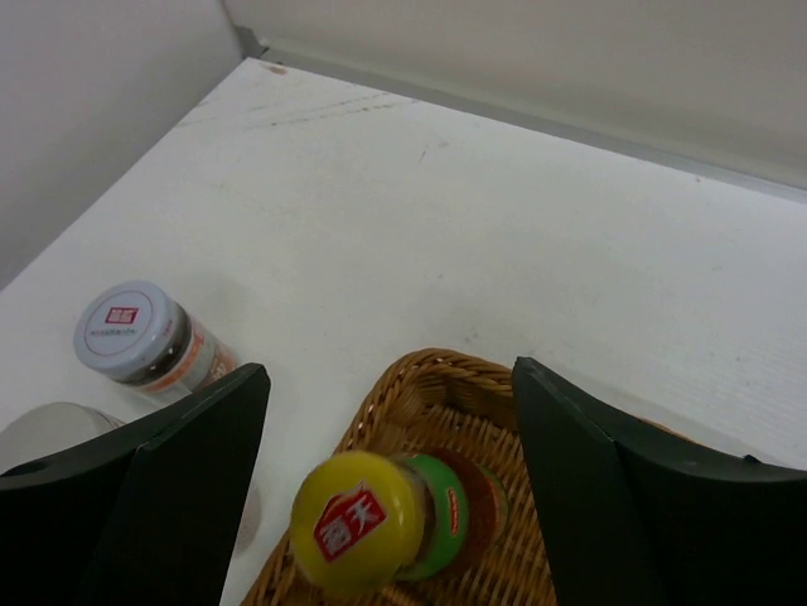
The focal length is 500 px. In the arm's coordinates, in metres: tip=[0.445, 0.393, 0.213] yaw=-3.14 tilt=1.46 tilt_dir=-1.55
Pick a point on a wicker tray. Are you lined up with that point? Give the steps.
Wicker tray: pixel (440, 380)
Spot straight below the gripper: (452, 503)
Gap right in the image: about 0.002 m
Gap up in the image: about 0.058 m
Image right, in the arm's axes = (cos(yaw), sin(yaw)) = (cos(-3.14), sin(-3.14)) = (-1.000, -0.002)
Image up, in the arm's axes = (-sin(yaw), cos(yaw)) = (0.002, -1.000)
Move = gap right * image right + gap up * image up = 0.002 * (-1.000, -0.002) + 0.058 * (0.002, -1.000) = (-0.002, -0.058) m
New position = tip + move = (0.445, 0.393) + (-0.002, -0.058) = (0.443, 0.335) m
Distance to move = sqrt((-0.002)^2 + (-0.058)^2) = 0.058 m
Lined up (within 0.02 m)? 0.058 >= 0.02, so no
